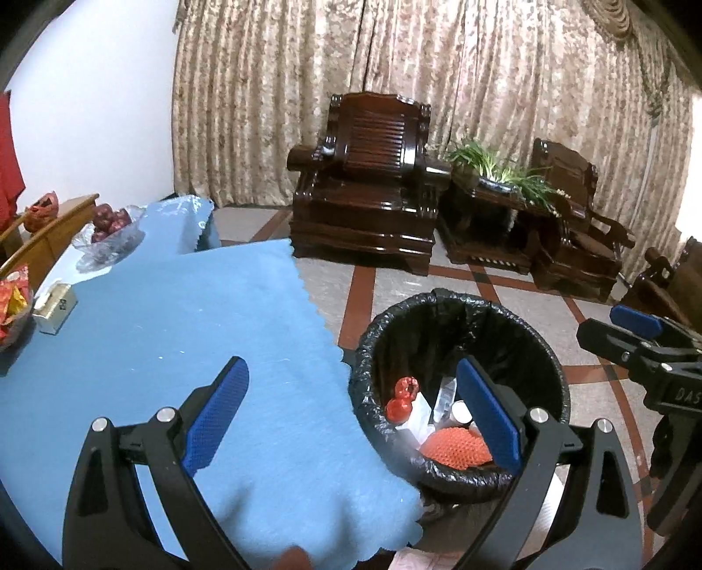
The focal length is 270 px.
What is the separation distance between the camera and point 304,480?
231 mm

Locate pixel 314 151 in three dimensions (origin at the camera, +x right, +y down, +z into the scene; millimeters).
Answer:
(-195, -694, 1232)

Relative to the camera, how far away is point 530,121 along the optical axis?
1482mm

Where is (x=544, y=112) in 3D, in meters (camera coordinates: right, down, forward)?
(1.539, -1.418, 1.408)

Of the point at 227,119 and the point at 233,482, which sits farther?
the point at 227,119

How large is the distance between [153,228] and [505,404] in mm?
959

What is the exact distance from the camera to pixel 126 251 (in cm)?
55.9

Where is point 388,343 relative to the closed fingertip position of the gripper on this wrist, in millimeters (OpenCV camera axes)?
(53, 50, 276)

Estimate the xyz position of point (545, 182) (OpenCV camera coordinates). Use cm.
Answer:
(135.7, -74.7, 144.3)

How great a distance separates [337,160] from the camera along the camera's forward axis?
169.9 centimetres

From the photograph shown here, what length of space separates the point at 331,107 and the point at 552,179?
1.736 meters

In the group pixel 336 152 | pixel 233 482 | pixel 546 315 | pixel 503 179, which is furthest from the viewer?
pixel 336 152

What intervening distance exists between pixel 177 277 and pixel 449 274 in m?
1.405

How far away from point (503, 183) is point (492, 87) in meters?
0.877

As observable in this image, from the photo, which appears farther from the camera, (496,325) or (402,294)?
(402,294)

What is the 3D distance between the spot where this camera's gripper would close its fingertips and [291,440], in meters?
0.209

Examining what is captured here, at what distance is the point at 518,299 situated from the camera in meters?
1.387

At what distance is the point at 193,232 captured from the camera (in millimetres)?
830

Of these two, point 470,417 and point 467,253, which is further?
point 467,253

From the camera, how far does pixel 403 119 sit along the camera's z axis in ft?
5.197

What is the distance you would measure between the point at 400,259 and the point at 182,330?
1381 millimetres

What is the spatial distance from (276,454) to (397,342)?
0.260 meters

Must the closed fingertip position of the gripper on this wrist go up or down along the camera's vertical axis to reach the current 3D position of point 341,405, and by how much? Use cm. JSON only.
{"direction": "down", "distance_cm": 11.1}

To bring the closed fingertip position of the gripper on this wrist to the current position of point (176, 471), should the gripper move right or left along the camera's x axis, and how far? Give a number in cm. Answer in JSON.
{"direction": "left", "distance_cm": 4.5}

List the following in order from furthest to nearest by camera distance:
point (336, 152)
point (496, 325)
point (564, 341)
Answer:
point (336, 152) > point (564, 341) > point (496, 325)

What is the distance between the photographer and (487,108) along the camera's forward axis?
1.503 m

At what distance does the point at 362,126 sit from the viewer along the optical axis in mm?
1632
